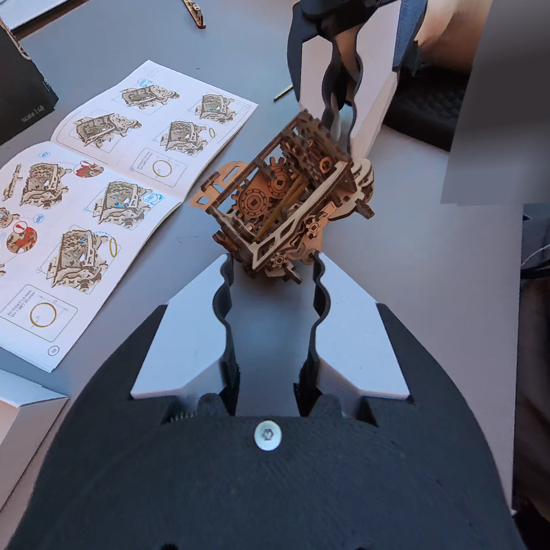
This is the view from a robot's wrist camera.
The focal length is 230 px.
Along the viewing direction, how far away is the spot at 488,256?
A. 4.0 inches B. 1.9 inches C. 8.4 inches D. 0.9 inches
C

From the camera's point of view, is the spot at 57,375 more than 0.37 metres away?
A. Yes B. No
B

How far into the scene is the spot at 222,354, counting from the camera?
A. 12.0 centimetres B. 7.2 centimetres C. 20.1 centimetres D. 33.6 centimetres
B

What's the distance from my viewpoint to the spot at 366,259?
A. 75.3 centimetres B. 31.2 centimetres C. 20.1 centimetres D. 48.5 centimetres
C

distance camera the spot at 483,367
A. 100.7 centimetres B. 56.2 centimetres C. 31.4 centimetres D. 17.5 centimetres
D

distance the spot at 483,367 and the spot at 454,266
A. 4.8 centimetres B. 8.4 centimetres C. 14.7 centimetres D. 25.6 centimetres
B

